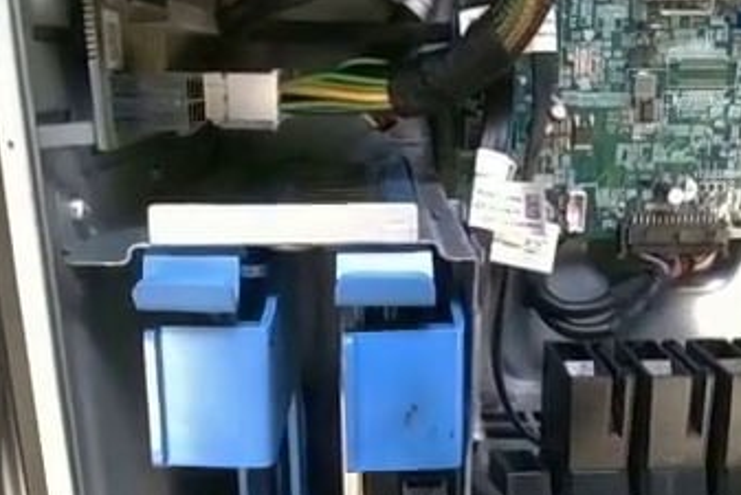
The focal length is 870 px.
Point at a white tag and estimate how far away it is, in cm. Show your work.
Location: (526, 249)
Edge pixels: (495, 238), (555, 250)
Span in the image = sqrt((555 - 495)**2 + (250 - 238)**2) = 61 px
Real span ~ 1.6 cm
Distance = focal length * real span / span in the image = 870 * 1.6 / 61 = 22.8 cm
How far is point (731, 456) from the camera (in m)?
0.224
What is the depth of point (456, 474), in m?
0.162
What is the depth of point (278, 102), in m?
0.193
